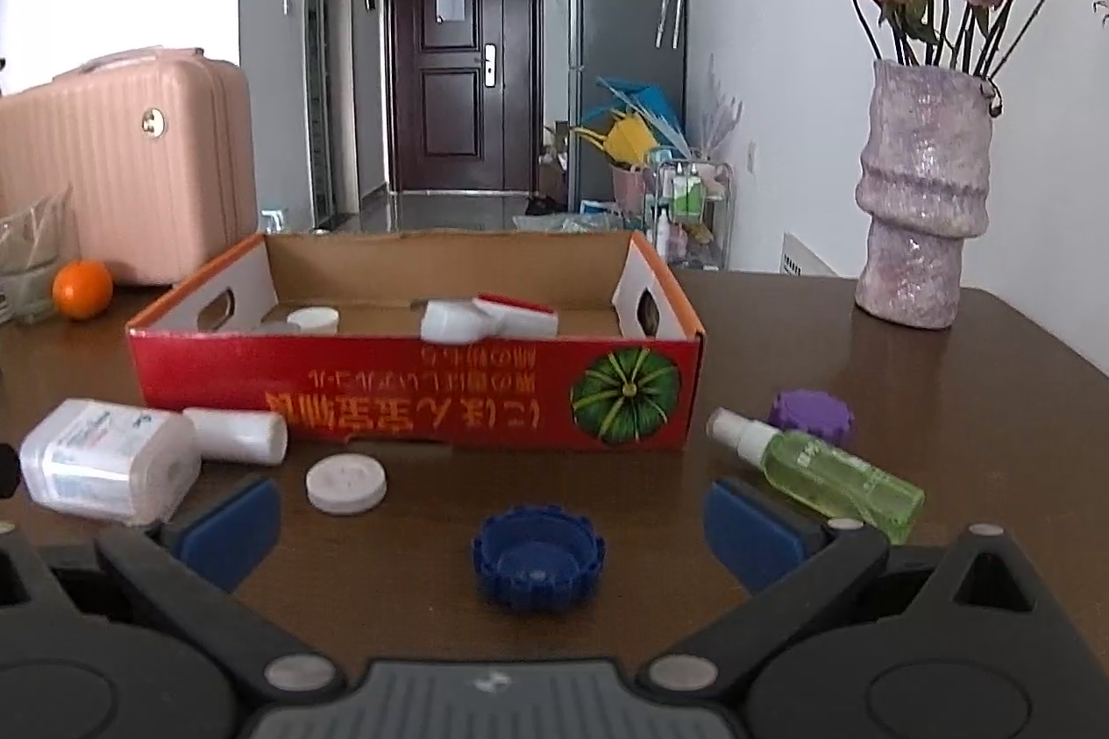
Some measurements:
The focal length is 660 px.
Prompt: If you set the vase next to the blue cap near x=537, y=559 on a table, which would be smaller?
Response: The blue cap.

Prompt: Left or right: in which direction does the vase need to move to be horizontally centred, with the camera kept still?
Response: Left.

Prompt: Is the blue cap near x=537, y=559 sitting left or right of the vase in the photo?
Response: Left.

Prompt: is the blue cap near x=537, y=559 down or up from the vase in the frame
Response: Down.

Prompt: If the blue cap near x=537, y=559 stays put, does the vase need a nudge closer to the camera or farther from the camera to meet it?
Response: Closer.

